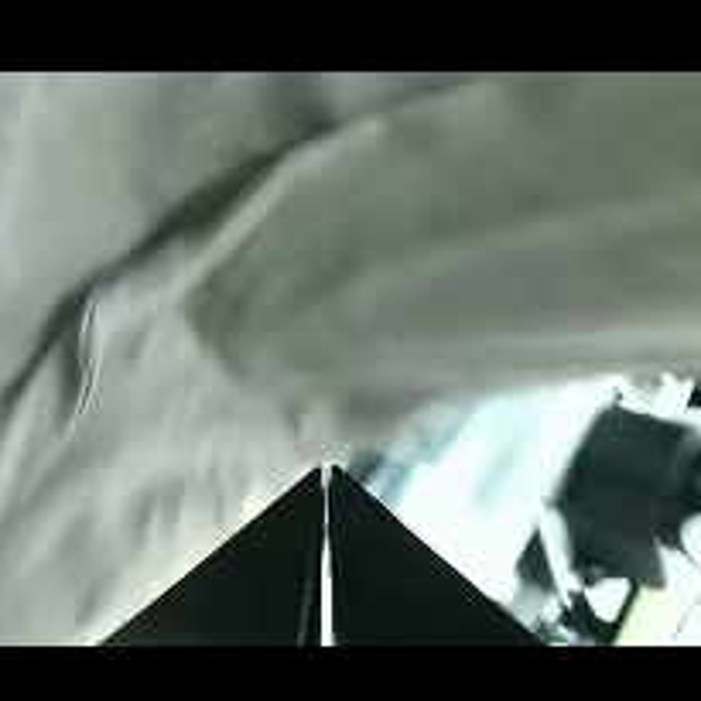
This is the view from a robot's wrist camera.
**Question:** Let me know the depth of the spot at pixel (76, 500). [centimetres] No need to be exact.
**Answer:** About 29 centimetres from the camera.

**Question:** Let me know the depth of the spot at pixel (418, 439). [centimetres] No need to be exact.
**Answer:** About 47 centimetres from the camera.

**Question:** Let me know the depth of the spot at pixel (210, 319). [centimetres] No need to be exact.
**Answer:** About 31 centimetres from the camera.

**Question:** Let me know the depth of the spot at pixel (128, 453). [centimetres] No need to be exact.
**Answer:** About 30 centimetres from the camera.

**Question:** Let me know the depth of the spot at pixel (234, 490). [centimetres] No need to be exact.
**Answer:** About 35 centimetres from the camera.

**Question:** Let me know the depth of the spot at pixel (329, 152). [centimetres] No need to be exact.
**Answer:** About 34 centimetres from the camera.

